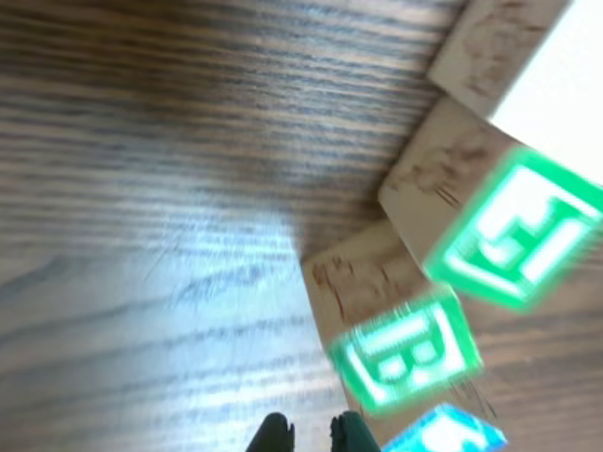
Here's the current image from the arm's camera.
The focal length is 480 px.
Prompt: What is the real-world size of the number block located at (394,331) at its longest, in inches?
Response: 1.7

